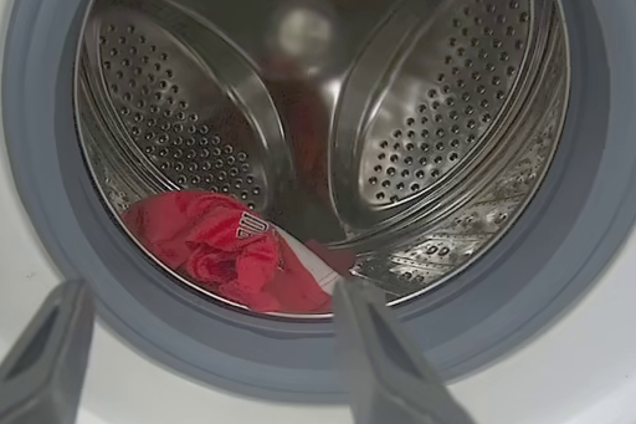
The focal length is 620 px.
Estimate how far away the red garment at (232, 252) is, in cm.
50.0
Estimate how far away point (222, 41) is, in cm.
66.0
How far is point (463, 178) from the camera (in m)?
0.702
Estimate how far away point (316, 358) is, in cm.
41.0
